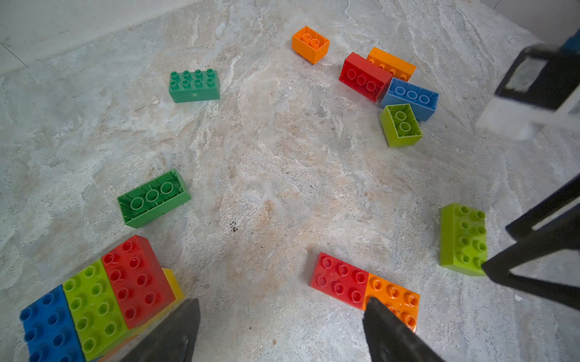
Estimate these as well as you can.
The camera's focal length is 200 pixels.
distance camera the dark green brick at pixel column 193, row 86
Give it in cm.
Looks like 26.9 cm.

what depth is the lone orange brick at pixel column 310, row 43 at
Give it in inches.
Somewhere near 11.7 in.

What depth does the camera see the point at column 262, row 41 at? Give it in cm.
Depth: 32.8 cm.

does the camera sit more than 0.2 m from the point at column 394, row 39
yep

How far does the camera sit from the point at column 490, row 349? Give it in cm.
18.1 cm.

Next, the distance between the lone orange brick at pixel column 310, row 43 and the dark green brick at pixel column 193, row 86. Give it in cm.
Roughly 17.7 cm.

